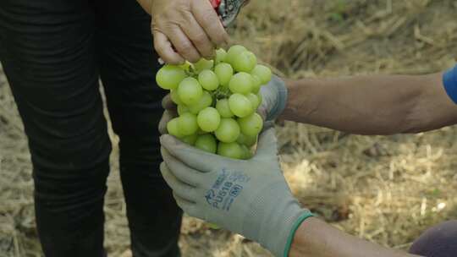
The estimated depth of the green grape at pixel 169,77 from the camera is 1.46 m.
Measured point to point, the surface at 261,172 and the green grape at pixel 169,77 are 0.18 m apart.
The camera sees the bunch of green grapes at a depth of 1.48 m.
The bunch of green grapes at pixel 217,101 and the surface at 87,128 sit about 0.35 m from each other.
